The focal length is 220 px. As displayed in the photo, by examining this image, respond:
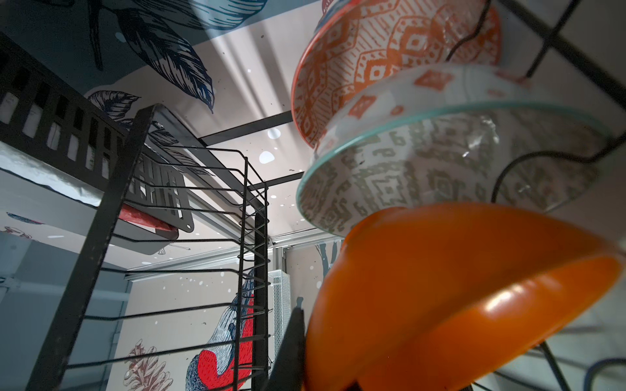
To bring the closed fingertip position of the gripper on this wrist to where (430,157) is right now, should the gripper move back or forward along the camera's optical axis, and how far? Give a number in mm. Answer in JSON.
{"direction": "forward", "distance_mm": 44}

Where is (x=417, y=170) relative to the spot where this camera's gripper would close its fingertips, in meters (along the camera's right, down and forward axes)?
(0.071, -0.064, 0.052)

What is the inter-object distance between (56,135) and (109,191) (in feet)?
0.369

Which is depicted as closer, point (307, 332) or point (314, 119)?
point (307, 332)

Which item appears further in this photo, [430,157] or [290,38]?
[290,38]

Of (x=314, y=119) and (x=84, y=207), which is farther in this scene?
(x=84, y=207)

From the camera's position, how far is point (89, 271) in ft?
0.375

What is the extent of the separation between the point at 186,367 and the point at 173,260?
313 millimetres

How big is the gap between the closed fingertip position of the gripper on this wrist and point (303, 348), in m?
0.022

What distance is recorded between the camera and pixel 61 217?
0.662 ft

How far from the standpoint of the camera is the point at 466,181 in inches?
5.20

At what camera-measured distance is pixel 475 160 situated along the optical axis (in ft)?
0.405

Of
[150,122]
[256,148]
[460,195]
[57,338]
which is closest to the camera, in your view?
[57,338]

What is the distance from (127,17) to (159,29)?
28mm

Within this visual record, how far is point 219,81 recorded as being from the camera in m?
0.296

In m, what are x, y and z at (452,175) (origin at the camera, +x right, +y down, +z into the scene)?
(0.087, -0.010, 0.136)

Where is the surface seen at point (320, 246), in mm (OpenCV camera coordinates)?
(26, 160, 702)

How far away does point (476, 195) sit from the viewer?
5.09 inches

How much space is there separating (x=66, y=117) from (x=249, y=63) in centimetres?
19.1

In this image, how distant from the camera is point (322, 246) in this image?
698 mm

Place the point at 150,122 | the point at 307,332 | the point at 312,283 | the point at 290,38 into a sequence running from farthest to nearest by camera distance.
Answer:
the point at 312,283, the point at 290,38, the point at 150,122, the point at 307,332

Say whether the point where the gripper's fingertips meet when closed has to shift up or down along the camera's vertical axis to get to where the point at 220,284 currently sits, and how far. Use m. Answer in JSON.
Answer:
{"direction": "down", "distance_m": 0.235}

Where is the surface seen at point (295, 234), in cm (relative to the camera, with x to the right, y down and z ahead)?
(-5.1, 12.6, 71.0)

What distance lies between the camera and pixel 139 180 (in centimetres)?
25.5

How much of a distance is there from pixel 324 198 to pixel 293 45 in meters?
0.216

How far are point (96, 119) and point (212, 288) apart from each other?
619 millimetres

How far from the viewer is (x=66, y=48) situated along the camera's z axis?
247 mm
